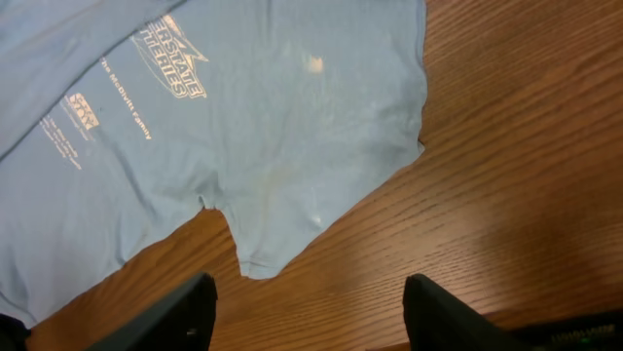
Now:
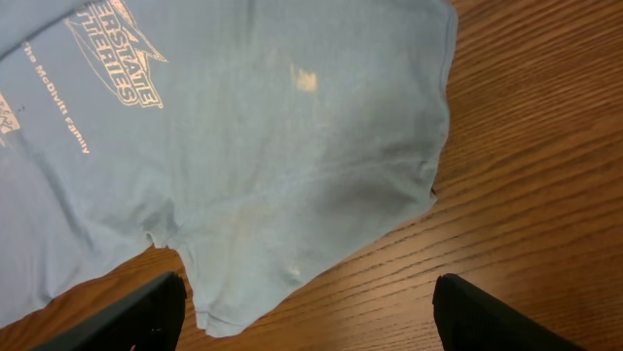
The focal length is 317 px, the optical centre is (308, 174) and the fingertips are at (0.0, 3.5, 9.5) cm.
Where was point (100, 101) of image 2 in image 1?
[159, 97]
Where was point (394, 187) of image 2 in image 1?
[389, 141]
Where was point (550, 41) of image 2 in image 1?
[500, 13]
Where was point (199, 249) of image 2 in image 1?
[239, 208]
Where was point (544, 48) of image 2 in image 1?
[497, 19]
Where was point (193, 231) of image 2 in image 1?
[234, 193]
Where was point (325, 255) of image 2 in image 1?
[339, 203]
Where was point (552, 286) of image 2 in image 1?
[528, 212]
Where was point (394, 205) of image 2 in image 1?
[390, 155]
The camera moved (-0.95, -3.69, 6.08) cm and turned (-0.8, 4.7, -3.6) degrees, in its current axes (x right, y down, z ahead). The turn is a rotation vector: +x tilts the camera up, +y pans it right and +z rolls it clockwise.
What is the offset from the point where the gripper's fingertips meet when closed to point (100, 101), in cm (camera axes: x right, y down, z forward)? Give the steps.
Match in image 1: (159, 97)
Lens distortion: small
With the camera's turn undone = (159, 97) rotated by (0.8, -4.7, 3.6) degrees = (131, 78)
Shift in x = 131 − 100 = 31 px
Pixels from centre = 131 − 308 = -177 px
Depth = (focal length × move right − pixels from centre × move ahead) / shift = (317 × (-0.95) − (-177) × 6.08) / 31 = (-301.15 − (-1076.16)) / 31 = 775.01 / 31 = 25.0 cm
Right of the camera ≈ -16.6 cm
Down from the camera ≈ -5.8 cm
From the fingertips = (right, down, depth) − fingertips = (-16.6, -5.8, 25.0) − (0.0, 3.5, 9.5) = (-16.6, -9.3, 15.5) cm
Between the fingers? no
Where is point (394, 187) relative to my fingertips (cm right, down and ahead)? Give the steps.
Match in image 1: (389, 141)
Lens distortion: small
With the camera's turn undone = (389, 141) rotated by (0.8, -4.7, 3.6) degrees = (364, 141)
Shift in y = 141 − 187 = -46 px
Pixels from centre = 141 − 174 = -33 px
Depth = (focal length × move down − pixels from centre × move ahead) / shift = (317 × (-3.69) − (-33) × 6.08) / (-46) = (-1169.73 − (-200.64)) / (-46) = -969.09 / (-46) = 21.1 cm
Right of the camera = (x − centre x) × depth / focal length = (394 − 308) × 21.1 / 317 = 5.7 cm
Down from the camera = (y − centre y) × depth / focal length = (187 − 174) × 21.1 / 317 = 0.9 cm
From the fingertips = (right, down, depth) − fingertips = (5.7, 0.9, 21.1) − (0.0, 3.5, 9.5) = (5.7, -2.6, 11.6) cm
Between the fingers? no
